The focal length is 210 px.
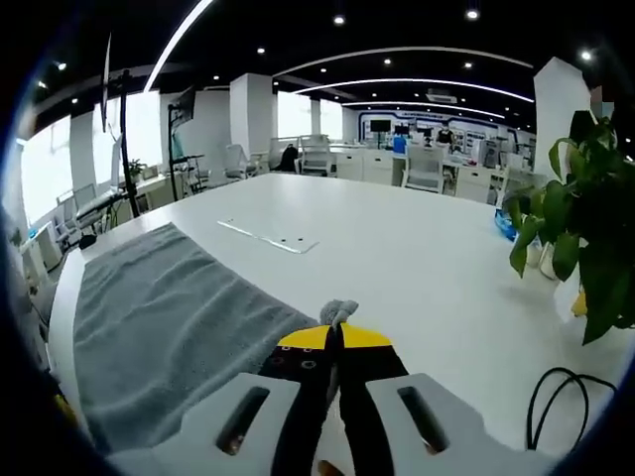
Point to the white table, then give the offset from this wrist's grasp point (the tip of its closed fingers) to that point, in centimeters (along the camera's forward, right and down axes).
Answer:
(396,257), offset (21.7, 10.5, -1.2)

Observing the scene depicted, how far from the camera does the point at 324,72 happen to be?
4290 mm

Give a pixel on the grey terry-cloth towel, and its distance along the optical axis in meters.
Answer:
(169, 317), 0.204 meters

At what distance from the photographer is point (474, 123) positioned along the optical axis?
4757 mm

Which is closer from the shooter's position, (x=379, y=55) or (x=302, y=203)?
(x=302, y=203)

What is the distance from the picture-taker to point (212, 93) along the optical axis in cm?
374.5

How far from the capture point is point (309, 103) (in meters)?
5.620

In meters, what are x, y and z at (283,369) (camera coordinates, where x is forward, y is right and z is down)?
(0.066, -0.017, 0.052)

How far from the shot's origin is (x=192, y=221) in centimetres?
51.7

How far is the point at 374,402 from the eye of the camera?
0.045 metres

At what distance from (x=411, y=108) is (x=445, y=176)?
184.39 inches

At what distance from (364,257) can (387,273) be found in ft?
0.184

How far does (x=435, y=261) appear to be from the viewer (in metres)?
0.327

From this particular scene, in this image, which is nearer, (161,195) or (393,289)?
(393,289)

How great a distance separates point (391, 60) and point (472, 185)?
3.443 meters

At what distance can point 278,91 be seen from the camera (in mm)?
4756

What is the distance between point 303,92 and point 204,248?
6.540 meters

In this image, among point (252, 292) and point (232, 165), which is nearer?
point (252, 292)

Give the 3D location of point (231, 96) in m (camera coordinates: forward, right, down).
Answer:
(3.787, -2.265, -3.171)
